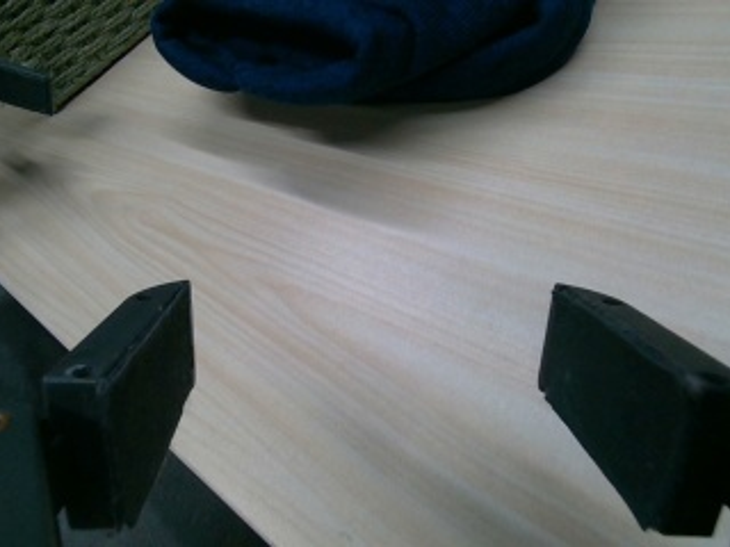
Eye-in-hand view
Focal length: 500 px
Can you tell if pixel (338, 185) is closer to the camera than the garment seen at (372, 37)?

No.

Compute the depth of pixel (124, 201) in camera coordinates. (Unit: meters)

0.259 meters.

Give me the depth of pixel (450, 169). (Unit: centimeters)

19.7 centimeters.

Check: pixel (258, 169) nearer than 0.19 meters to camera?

No.

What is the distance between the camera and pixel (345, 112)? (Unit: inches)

9.5 inches.

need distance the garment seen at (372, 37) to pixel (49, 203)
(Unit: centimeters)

23.0 centimeters.

